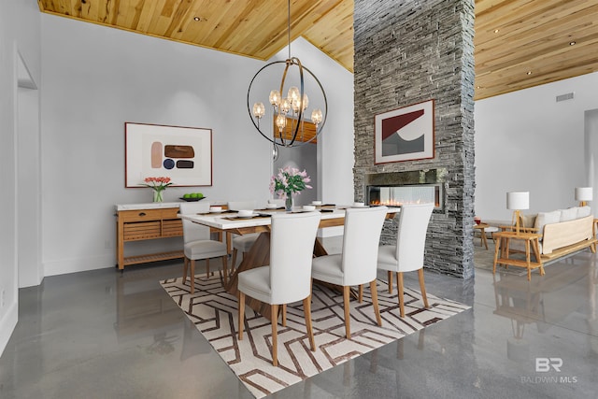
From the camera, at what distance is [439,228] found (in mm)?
3977

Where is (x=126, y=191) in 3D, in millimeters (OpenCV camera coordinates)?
(-2401, -117, 4449)

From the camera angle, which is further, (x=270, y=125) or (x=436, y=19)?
(x=270, y=125)

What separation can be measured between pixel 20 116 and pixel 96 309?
95.5 inches

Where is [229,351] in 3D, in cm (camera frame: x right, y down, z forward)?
(-44, 97, 203)

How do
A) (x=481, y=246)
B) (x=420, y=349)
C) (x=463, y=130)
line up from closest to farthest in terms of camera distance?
(x=420, y=349) → (x=463, y=130) → (x=481, y=246)

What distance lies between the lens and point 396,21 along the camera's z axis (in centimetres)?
442

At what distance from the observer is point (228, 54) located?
5.29m

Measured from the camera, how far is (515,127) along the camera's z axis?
289 inches

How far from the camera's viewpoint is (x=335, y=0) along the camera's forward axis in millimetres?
5012

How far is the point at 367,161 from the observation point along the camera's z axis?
5.02 m

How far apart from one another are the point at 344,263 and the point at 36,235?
11.2 feet

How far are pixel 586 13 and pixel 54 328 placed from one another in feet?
23.8

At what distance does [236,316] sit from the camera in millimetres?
2604

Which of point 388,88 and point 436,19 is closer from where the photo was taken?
point 436,19

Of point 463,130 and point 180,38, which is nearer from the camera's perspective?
point 463,130

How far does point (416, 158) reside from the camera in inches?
168

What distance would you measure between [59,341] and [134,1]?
3.79 meters

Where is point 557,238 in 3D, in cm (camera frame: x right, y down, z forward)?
(328, 50, 405)

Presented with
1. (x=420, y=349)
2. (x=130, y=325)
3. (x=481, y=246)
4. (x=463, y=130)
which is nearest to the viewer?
(x=420, y=349)

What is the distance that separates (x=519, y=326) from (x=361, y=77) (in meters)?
3.97

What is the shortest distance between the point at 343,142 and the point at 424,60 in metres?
3.02

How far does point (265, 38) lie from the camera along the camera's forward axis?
16.5 feet
